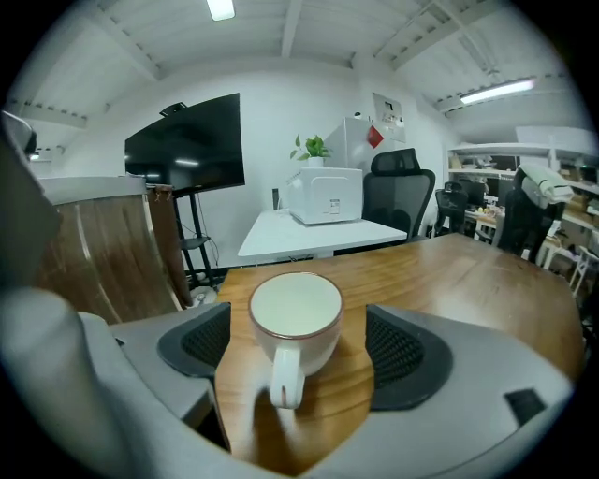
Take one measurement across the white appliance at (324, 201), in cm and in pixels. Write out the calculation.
Real size ≈ 23.7 cm
Edges: (324, 167), (324, 222)
Size in pixels = 222 - 167 = 55 px
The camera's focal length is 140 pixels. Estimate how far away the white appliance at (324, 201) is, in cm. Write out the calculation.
Distance from the camera = focal length * real size / size in pixels = 140 * 23.7 / 55 = 60.3 cm
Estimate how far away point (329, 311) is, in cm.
9.0
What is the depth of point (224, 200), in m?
1.39
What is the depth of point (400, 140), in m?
1.30
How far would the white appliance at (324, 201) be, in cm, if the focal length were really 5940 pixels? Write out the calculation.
Distance from the camera = focal length * real size / size in pixels = 5940 * 23.7 / 55 = 2559.6 cm
